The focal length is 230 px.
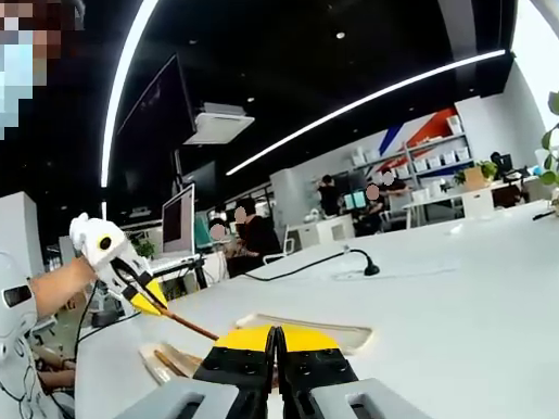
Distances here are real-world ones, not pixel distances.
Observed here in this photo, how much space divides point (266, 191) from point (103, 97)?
14.718 ft

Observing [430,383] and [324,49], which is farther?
[324,49]

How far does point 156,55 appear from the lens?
6.248 feet

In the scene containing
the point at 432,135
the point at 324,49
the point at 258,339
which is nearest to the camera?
the point at 258,339

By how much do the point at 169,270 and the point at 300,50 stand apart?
303.7cm

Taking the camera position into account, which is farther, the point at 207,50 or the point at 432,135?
the point at 432,135

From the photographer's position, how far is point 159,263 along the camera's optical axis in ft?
2.312

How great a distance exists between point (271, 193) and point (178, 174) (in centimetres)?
505.2

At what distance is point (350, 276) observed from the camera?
516 millimetres

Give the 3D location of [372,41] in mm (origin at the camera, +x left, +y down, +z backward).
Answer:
(-1313, -2388, -2402)

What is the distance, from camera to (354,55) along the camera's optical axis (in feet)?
8.939

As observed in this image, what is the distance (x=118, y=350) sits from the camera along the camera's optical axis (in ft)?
0.944

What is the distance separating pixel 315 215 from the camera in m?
4.405

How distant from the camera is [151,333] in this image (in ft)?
1.208

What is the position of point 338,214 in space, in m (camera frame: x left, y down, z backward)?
(-1.151, 0.089, -4.415)

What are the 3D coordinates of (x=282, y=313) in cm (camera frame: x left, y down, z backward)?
(-0.6, 19.0, -39.2)

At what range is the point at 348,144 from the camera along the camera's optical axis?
17.574ft

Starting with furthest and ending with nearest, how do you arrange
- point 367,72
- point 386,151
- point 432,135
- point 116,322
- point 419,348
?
point 386,151 → point 432,135 → point 367,72 → point 116,322 → point 419,348

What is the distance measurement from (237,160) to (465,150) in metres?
5.040

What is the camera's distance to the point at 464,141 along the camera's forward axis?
346.2 centimetres

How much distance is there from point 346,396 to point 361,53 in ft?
12.255

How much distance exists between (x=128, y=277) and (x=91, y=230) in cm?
9.9

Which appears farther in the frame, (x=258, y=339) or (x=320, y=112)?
(x=320, y=112)
